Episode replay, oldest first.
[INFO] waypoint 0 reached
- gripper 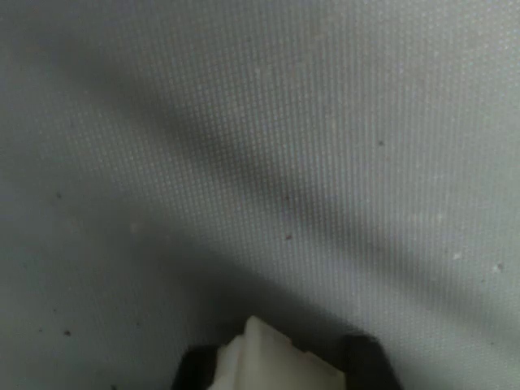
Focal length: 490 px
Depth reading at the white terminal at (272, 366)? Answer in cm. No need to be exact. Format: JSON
{"value_cm": 9}
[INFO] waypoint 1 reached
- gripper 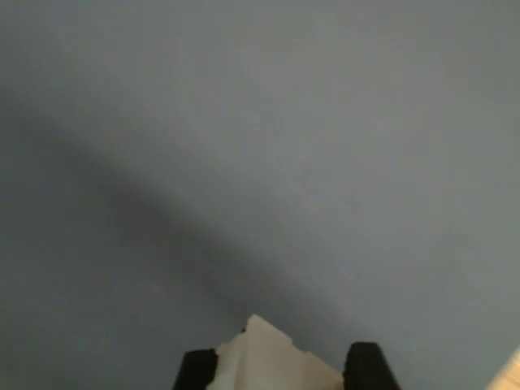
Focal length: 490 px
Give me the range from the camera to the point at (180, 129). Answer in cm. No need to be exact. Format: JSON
{"value_cm": 22}
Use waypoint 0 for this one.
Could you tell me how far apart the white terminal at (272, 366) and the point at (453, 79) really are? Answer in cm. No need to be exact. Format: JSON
{"value_cm": 6}
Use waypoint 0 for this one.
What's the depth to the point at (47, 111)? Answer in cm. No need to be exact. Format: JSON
{"value_cm": 8}
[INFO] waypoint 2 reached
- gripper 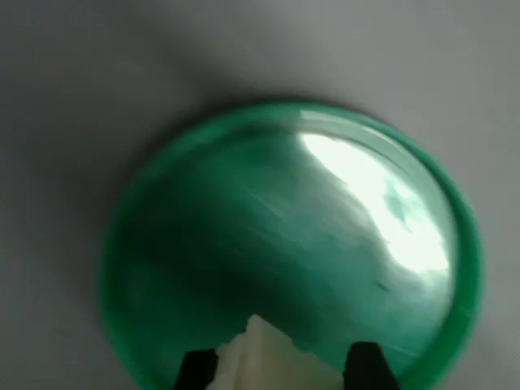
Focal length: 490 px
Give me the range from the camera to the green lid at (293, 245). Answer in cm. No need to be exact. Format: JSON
{"value_cm": 12}
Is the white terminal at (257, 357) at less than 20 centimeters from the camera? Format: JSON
{"value": true}
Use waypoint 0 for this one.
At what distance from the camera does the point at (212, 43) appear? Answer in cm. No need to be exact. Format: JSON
{"value_cm": 8}
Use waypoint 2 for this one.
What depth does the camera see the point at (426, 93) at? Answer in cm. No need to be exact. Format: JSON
{"value_cm": 12}
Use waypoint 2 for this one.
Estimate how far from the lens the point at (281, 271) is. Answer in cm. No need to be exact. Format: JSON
{"value_cm": 12}
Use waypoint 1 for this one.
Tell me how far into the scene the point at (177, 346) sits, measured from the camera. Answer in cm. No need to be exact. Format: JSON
{"value_cm": 24}
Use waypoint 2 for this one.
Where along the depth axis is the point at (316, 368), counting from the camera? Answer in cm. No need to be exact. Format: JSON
{"value_cm": 10}
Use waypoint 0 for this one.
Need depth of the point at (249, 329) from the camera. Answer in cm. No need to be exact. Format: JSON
{"value_cm": 10}
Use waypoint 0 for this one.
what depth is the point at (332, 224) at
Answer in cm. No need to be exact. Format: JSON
{"value_cm": 9}
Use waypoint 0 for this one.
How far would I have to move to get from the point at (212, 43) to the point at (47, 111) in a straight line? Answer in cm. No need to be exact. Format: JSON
{"value_cm": 3}
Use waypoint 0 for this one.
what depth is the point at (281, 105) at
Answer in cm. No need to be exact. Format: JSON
{"value_cm": 8}
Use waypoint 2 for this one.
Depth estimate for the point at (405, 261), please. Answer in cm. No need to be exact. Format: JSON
{"value_cm": 13}
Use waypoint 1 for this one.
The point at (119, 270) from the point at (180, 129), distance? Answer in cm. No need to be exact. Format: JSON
{"value_cm": 7}
